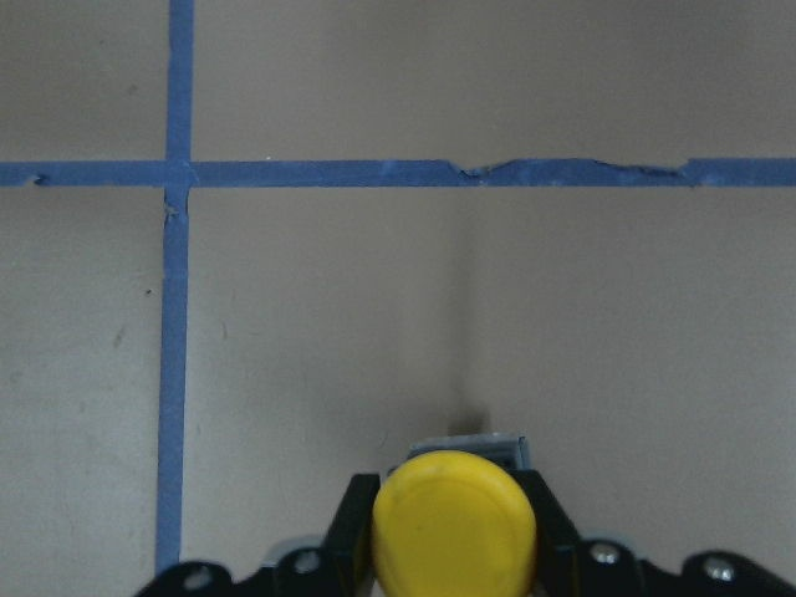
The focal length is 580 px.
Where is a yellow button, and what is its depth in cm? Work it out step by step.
Position in the image: (454, 521)
Edge pixels: (373, 524), (535, 524)
Size in pixels = 535 − 373 = 162 px
Real size ≈ 3.7 cm
Distance = focal length × real size ÷ size in pixels = 580 × 3.7 ÷ 162 = 13.2 cm
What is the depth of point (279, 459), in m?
0.218
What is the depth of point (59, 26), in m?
0.229
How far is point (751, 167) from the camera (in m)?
0.198
